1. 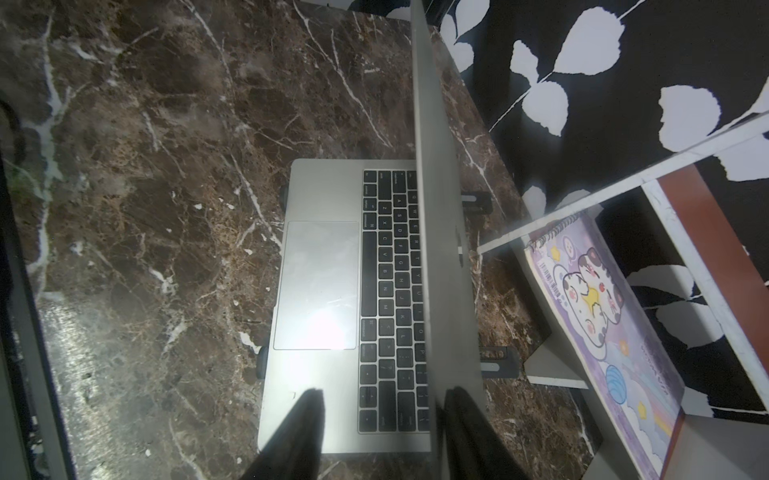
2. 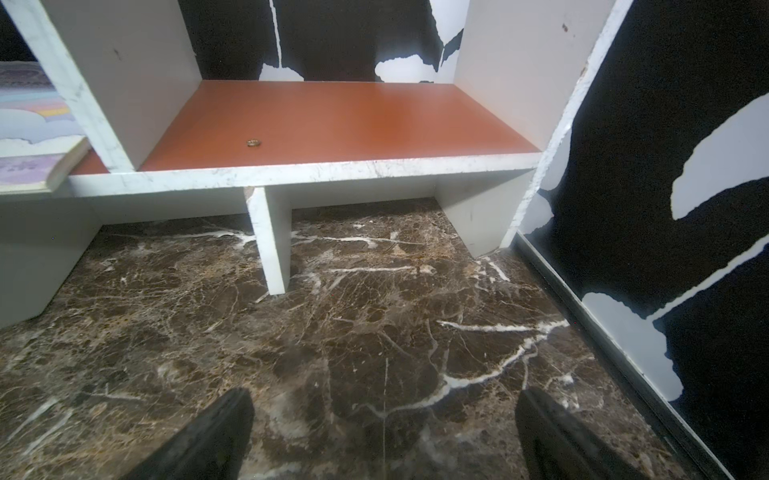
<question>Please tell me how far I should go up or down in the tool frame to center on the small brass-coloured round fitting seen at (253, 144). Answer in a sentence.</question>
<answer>The up/down move of the end effector in its own frame that lines it up with the small brass-coloured round fitting seen at (253, 144) is 6.8 cm up.</answer>
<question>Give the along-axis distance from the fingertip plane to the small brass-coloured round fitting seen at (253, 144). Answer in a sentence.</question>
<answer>In the gripper's forward direction, the gap from the tips to the small brass-coloured round fitting seen at (253, 144) measures 10.1 cm.</answer>
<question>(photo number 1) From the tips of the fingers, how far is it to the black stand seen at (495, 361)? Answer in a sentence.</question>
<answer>Measured from the fingertips, the black stand seen at (495, 361) is 21.1 cm away.</answer>
